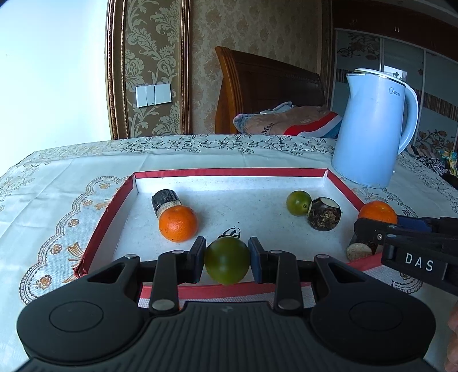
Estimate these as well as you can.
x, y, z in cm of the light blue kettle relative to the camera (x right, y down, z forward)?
(28.1, -9.8, 34.0)
